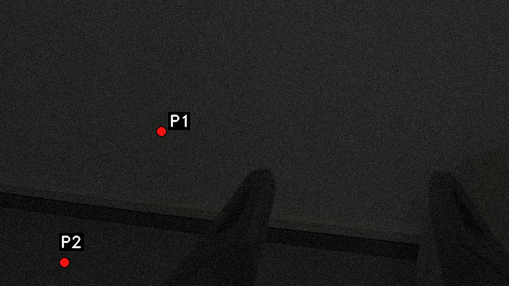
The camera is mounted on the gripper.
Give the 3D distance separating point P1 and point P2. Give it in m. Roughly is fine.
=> 0.31
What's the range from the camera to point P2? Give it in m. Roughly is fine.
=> 0.83
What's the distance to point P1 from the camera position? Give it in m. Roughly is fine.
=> 0.78
